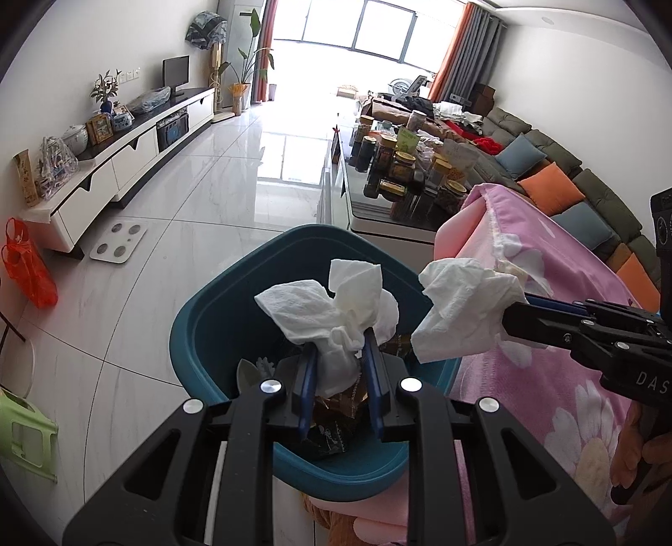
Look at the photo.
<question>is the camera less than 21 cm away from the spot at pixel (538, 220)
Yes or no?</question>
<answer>no</answer>
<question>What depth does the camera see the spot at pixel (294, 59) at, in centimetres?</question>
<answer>The depth is 327.4 cm.</answer>
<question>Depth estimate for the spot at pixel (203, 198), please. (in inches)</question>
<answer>Estimated at 52.4 in.</answer>
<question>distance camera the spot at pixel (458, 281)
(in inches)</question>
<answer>I'd estimate 4.3 in.</answer>
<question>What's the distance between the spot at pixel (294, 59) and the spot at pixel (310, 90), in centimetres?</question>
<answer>Somewhere around 70.9 cm.</answer>
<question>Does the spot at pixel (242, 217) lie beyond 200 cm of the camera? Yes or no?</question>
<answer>no</answer>
